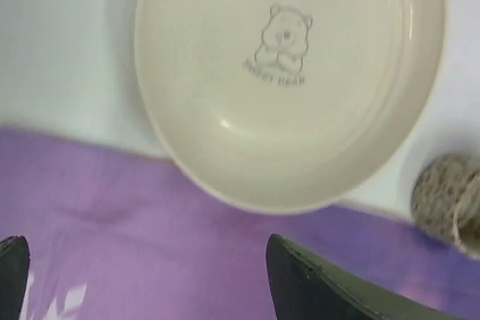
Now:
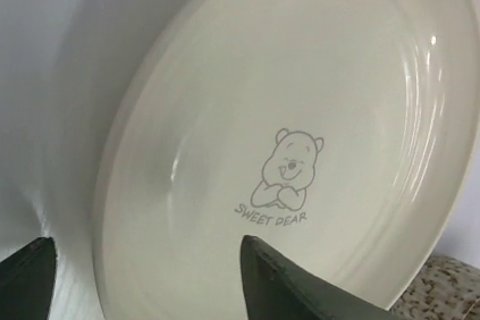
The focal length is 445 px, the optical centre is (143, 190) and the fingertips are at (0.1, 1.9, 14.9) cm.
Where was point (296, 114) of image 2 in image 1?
out of view
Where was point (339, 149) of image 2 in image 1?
[328, 27]
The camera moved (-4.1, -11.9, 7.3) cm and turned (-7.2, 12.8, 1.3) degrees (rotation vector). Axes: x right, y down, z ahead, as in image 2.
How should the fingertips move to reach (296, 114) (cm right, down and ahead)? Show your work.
Same point in image 1: out of view, so can't triangulate
Depth ≈ 18.6 cm
Right of the camera = (x - centre x) × depth / focal length = (296 - 143) × 18.6 / 445 = 6.4 cm
Down from the camera = (y - centre y) × depth / focal length = (114 - 190) × 18.6 / 445 = -3.2 cm
Offset = (right, down, depth) - fingertips = (6.4, -3.2, 18.6) - (0.1, 1.9, 14.9) = (6.3, -5.1, 3.7) cm
Is that point where the fingertips would close? no
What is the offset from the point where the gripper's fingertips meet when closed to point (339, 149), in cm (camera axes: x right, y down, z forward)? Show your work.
Same point in image 1: (328, 27)
Lens distortion: small
With the camera's turn undone = (328, 27) rotated by (7.2, -12.8, -1.3) degrees = (222, -30)
Parallax in y = -30 - 149 = -179 px
Pixels from centre = -30 - 190 = -220 px
Depth = (focal length × move down - pixels from centre × move ahead) / parallax = (445 × (-11.9) - (-220) × 7.3) / (-179) = (-5295.5 - (-1606)) / (-179) = -3689.5 / (-179) = 20.6 cm
Right of the camera = (x - centre x) × depth / focal length = (339 - 143) × 20.6 / 445 = 9.1 cm
Down from the camera = (y - centre y) × depth / focal length = (149 - 190) × 20.6 / 445 = -1.9 cm
Offset = (right, down, depth) - fingertips = (9.1, -1.9, 20.6) - (0.1, 1.9, 14.9) = (9.0, -3.8, 5.7) cm
Is that point where the fingertips would close? no
